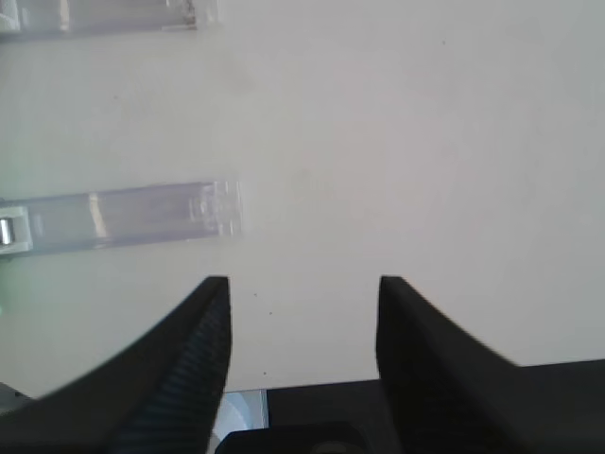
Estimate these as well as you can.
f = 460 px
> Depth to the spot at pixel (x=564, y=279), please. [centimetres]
29.5 cm.
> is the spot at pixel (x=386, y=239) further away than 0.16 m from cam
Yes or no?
Yes.
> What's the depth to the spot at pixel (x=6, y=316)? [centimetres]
28.3 cm.
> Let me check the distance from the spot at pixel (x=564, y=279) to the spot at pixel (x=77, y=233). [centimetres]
30.4 cm.
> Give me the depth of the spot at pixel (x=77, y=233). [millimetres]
281 mm.
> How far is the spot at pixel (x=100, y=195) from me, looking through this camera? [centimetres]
28.0 cm.
